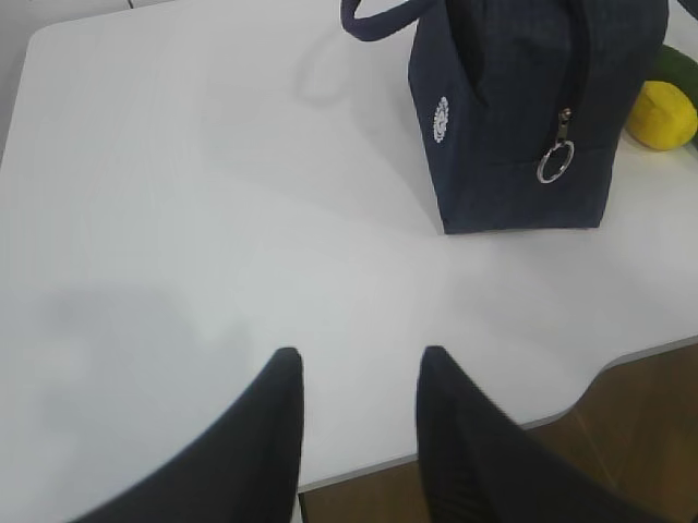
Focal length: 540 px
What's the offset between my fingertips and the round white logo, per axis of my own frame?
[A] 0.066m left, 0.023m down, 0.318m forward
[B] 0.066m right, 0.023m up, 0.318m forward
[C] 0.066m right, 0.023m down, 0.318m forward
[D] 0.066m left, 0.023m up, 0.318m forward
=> [B]
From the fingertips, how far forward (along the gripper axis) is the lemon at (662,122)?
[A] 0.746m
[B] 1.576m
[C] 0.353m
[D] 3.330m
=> [C]
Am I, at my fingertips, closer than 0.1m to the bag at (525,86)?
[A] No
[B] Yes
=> [A]
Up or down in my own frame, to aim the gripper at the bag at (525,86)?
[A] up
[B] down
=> [A]
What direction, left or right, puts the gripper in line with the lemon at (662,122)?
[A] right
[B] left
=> [A]
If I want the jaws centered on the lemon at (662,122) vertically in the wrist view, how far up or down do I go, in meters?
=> 0.009m up
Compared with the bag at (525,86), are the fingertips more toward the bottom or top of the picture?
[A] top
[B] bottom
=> [B]
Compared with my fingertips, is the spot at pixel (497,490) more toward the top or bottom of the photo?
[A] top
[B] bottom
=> [B]
